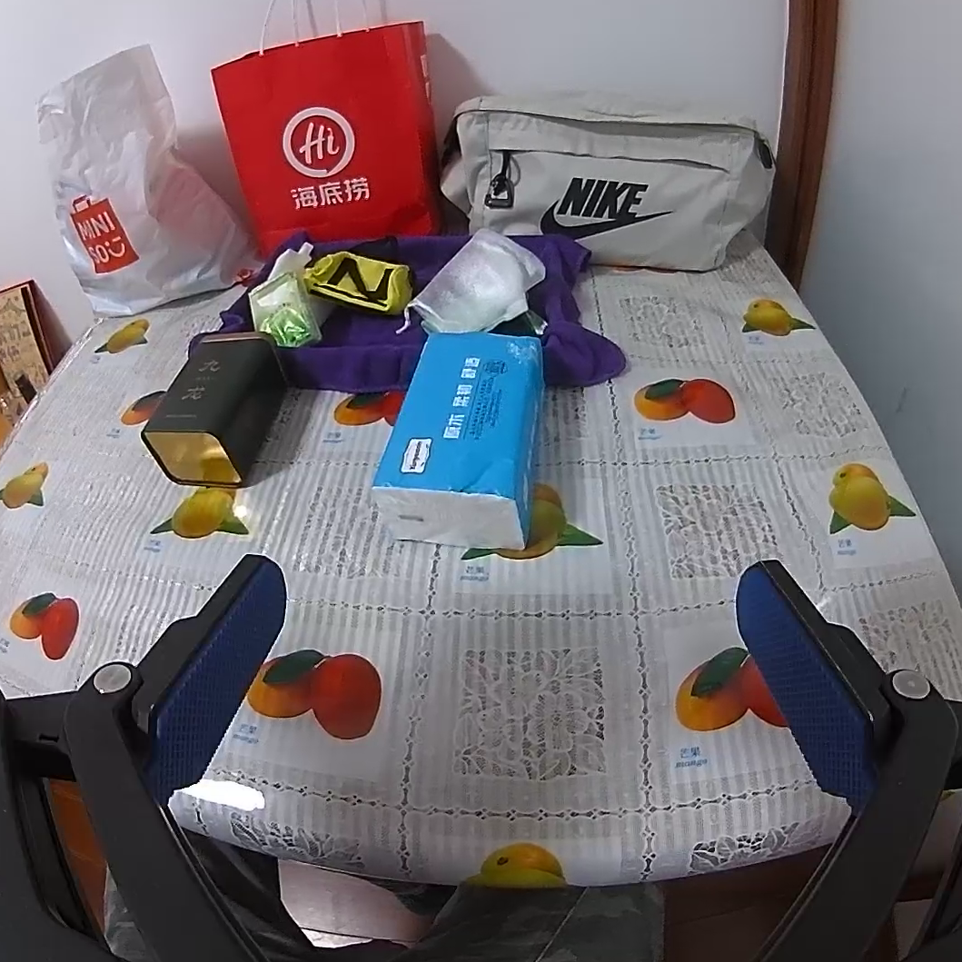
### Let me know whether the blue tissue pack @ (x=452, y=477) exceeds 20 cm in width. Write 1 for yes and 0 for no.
0

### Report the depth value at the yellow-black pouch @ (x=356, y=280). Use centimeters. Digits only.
54.5

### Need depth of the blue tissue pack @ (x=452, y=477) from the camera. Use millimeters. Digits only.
322

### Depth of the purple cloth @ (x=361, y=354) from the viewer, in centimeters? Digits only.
45.0

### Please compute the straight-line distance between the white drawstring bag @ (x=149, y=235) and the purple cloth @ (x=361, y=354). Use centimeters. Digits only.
33.5

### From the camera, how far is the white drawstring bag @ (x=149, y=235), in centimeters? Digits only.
52.1

